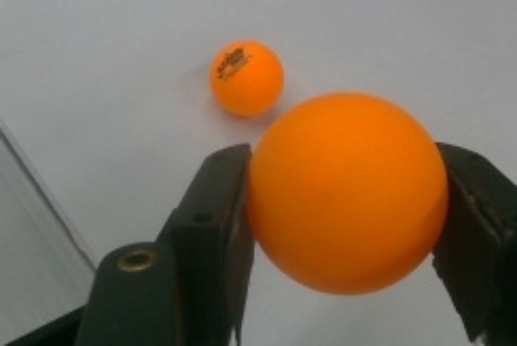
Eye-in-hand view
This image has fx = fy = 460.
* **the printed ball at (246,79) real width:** 4 centimeters
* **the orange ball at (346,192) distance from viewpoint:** 7 centimeters
